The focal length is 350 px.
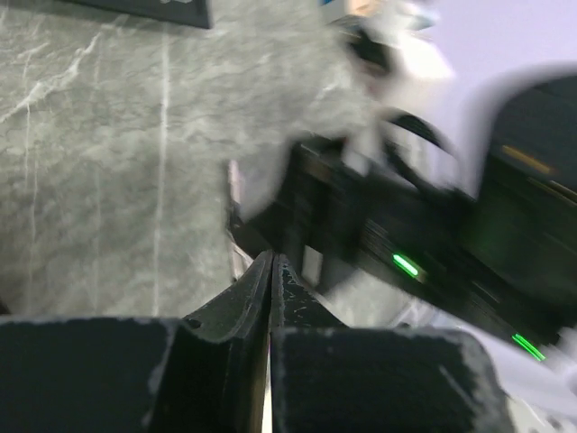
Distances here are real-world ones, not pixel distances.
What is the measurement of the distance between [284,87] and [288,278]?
265 millimetres

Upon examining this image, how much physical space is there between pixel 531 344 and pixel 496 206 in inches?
2.90

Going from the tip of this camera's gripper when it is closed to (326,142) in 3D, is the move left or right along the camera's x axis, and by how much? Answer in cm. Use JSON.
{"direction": "right", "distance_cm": 2.6}

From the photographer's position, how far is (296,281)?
10.7 centimetres

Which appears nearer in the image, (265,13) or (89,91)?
(89,91)

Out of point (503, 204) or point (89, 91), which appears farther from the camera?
point (89, 91)

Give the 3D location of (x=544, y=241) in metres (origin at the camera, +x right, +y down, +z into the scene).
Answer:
(0.077, 0.007, 0.105)

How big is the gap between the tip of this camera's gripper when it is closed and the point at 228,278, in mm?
156

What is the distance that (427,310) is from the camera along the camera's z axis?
571mm

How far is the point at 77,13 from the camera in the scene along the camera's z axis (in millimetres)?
212

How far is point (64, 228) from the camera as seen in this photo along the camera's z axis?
0.692 ft

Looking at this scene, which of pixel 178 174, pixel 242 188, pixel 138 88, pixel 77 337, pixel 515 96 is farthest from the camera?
pixel 242 188

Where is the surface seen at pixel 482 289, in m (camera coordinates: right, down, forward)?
(0.084, 0.030, 0.150)

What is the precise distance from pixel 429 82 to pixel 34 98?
0.213 m

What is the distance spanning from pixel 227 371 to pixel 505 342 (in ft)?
0.486

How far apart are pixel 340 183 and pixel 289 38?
22.8 cm

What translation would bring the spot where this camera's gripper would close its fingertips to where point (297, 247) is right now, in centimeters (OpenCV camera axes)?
(1.2, -0.1, 5.5)

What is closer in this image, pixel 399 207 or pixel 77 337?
pixel 77 337

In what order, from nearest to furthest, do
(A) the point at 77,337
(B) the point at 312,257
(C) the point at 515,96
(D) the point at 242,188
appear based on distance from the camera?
(A) the point at 77,337, (C) the point at 515,96, (B) the point at 312,257, (D) the point at 242,188

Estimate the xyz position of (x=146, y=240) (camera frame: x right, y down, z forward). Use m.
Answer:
(-0.099, 0.015, 0.247)

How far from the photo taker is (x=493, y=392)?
1.20 inches

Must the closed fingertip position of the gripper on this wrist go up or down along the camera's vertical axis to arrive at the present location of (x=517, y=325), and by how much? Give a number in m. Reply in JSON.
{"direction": "down", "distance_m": 0.026}

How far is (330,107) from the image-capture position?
38.3 cm

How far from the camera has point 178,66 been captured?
10.19 inches

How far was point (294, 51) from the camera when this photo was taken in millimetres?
341

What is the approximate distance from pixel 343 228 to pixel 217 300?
108 mm

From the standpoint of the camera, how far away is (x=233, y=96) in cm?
29.4
